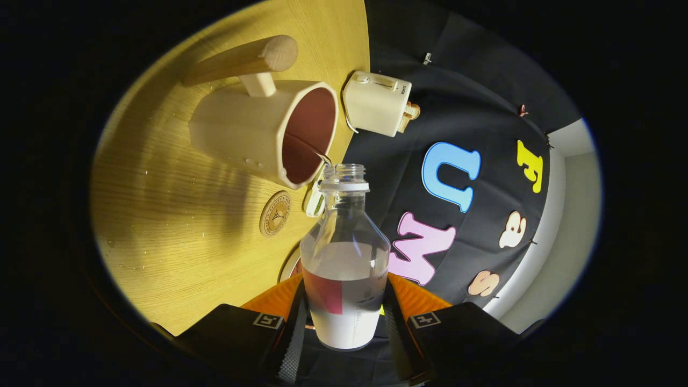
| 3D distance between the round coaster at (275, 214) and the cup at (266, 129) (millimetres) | 228 |
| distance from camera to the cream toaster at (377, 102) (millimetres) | 357 |
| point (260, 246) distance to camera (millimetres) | 253 |
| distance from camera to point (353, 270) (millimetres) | 93 |
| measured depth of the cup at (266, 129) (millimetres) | 64 |
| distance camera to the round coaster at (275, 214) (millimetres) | 268 |
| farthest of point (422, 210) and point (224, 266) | point (422, 210) |
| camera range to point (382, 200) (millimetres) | 720 |
